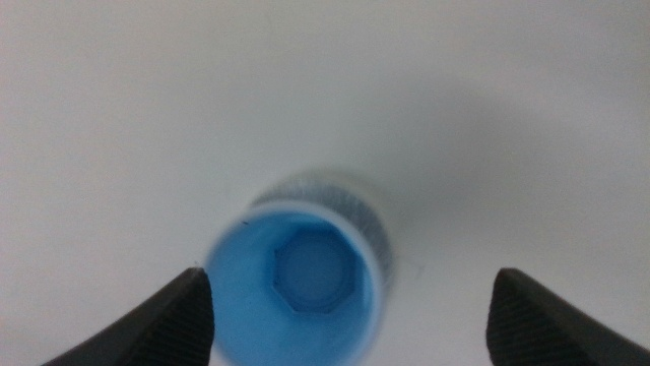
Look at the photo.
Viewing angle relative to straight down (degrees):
5
